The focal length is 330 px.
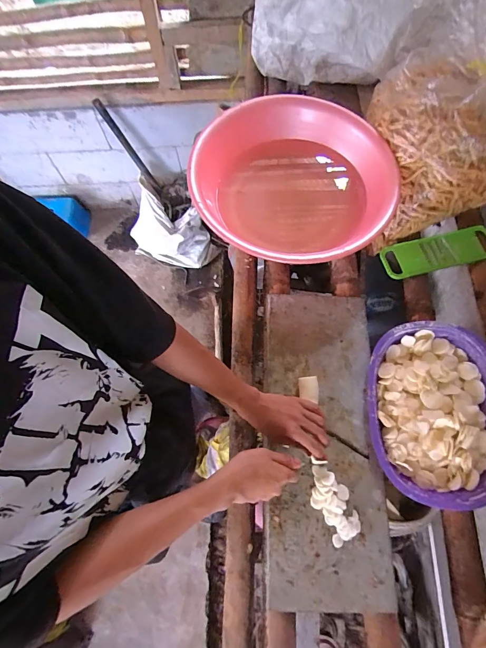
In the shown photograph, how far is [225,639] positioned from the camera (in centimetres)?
51.6

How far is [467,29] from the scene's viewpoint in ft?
2.18

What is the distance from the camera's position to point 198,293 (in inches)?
63.36

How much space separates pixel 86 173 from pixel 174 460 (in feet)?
5.20

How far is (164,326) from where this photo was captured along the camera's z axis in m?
0.44

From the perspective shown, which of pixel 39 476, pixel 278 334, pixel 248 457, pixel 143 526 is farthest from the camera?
pixel 278 334

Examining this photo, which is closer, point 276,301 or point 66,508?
point 66,508

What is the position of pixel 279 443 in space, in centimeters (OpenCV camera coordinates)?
(6.3, 20.8, 57.6)

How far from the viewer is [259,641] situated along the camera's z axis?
50.3 cm

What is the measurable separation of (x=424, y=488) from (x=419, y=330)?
275 millimetres

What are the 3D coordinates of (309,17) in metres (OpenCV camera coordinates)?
(0.155, -0.712, 0.767)

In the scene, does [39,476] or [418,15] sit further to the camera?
[418,15]

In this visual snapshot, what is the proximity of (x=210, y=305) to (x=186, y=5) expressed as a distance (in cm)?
107.8

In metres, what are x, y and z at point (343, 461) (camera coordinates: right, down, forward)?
(0.178, 0.242, 0.582)

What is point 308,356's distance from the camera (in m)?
0.65

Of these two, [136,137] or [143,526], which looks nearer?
[143,526]

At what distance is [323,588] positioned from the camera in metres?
0.52

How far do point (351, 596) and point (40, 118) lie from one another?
180.9cm

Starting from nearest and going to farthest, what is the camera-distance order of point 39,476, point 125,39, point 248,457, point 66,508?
point 39,476
point 66,508
point 248,457
point 125,39

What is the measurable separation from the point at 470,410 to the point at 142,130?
1501 mm

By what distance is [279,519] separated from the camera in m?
0.55

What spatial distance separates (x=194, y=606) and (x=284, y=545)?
3.407 feet

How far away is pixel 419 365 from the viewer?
59.9cm
